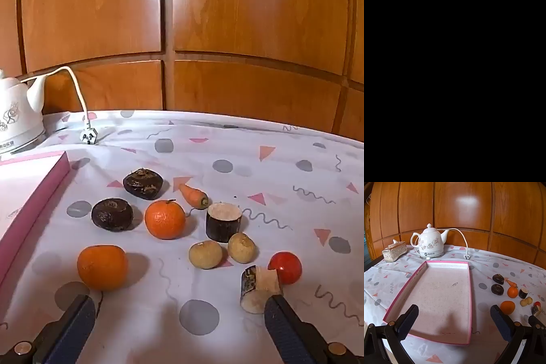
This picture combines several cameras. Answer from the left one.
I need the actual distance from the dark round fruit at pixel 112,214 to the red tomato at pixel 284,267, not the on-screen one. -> 16.7 cm
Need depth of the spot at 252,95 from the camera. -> 49.8 cm
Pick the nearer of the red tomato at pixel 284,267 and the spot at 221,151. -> the red tomato at pixel 284,267
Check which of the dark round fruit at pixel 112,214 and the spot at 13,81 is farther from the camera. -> the spot at 13,81
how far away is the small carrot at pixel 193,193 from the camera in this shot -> 28.4 cm
